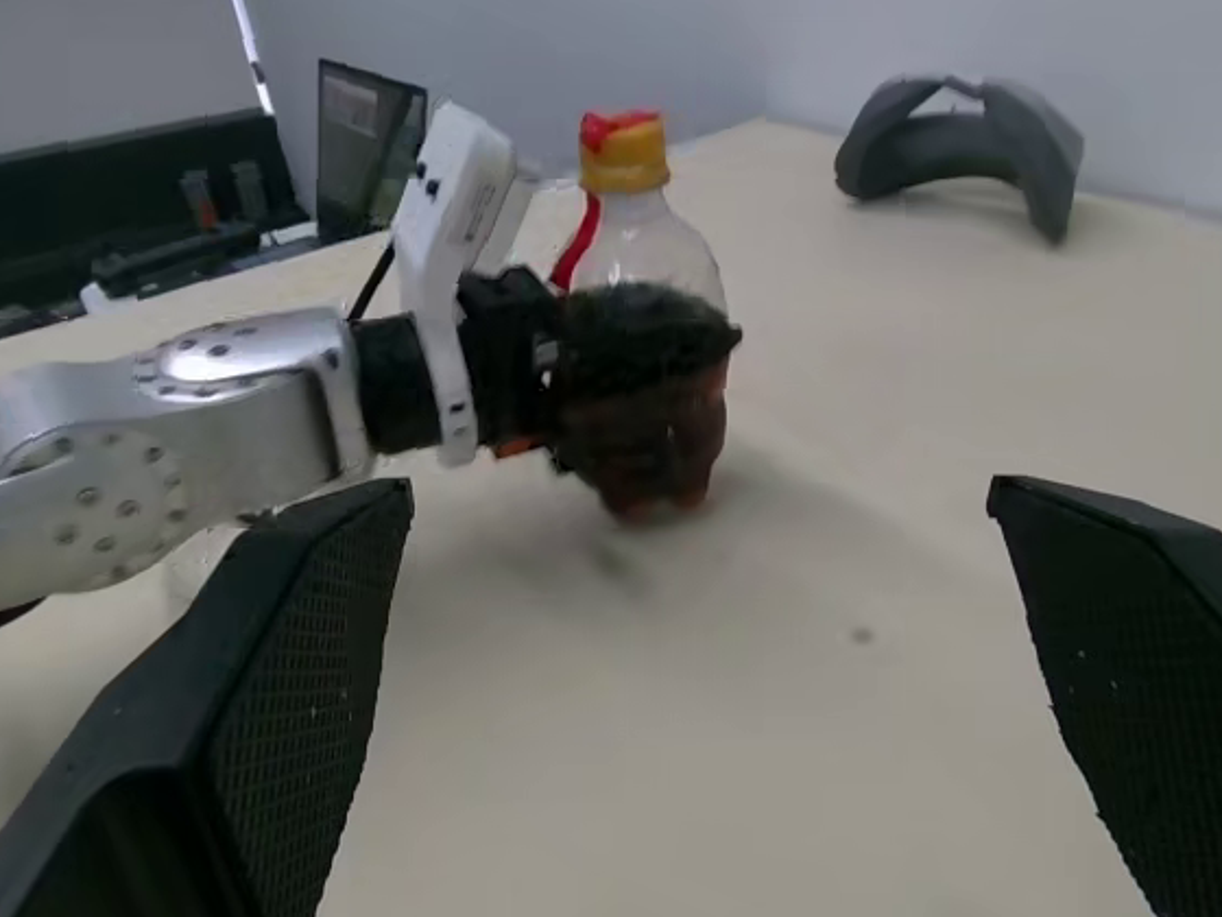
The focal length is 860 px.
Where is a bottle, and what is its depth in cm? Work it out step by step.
Location: (649, 444)
Edge pixels: (622, 115), (663, 501)
Span in pixels = sqrt((663 - 622)**2 + (501 - 115)**2) = 388 px
Physical span ~ 14.6 cm
Distance from the camera = focal length * physical span / span in pixels = 860 * 14.6 / 388 = 32.4 cm
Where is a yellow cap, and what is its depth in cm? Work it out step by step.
Location: (623, 145)
Edge pixels: (582, 154), (665, 150)
Span in pixels = sqrt((665 - 582)**2 + (154 - 150)**2) = 83 px
Physical span ~ 2.8 cm
Distance from the camera = focal length * physical span / span in pixels = 860 * 2.8 / 83 = 29.0 cm
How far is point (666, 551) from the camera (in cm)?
34.4
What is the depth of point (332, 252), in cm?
68.0
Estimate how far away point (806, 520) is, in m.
0.353
